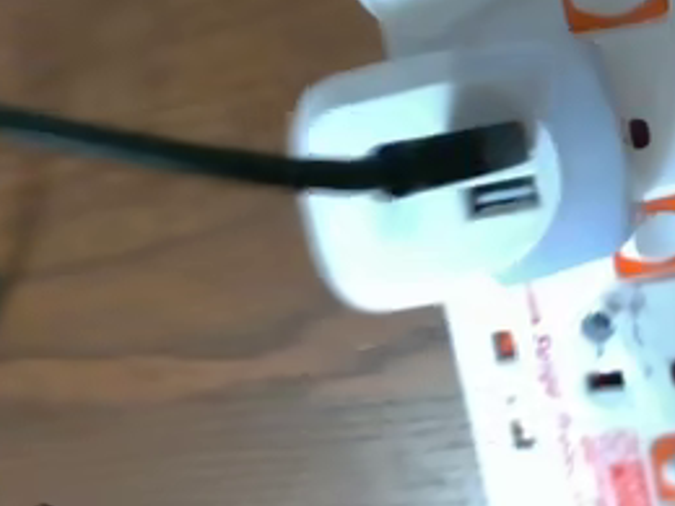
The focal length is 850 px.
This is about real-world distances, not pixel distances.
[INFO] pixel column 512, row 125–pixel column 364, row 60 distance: 8.6 centimetres
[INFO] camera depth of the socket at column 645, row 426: 18.4 centimetres
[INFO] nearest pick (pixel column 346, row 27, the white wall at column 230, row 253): not in view
